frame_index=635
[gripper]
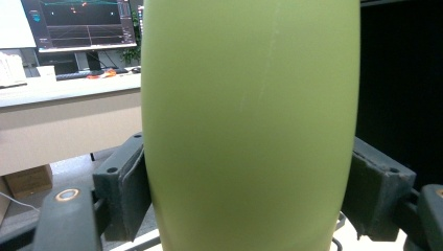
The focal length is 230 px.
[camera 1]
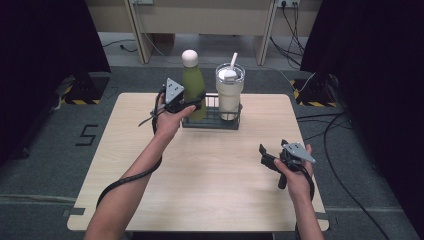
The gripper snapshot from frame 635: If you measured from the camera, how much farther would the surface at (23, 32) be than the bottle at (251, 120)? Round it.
Just about 3.1 m.
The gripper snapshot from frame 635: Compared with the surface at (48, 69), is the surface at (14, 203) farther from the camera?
Yes.
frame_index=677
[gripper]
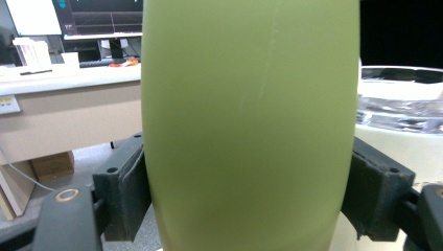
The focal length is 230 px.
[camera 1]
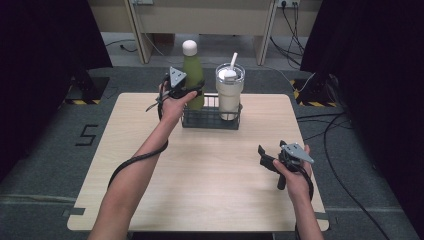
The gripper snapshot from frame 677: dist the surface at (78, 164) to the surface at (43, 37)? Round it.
Best guess: 2.8 m.
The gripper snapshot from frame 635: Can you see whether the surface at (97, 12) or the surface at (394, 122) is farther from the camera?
The surface at (97, 12), I'd say.
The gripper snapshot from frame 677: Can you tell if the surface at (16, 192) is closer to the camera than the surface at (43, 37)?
Yes.
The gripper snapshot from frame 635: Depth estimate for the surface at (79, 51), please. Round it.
The camera is 1.5 m from the surface at (79, 51).
